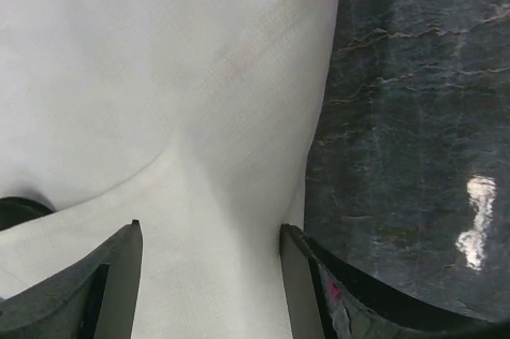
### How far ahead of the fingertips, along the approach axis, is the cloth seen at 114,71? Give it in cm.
11.1

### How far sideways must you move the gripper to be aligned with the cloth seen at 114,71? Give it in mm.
53 to the left

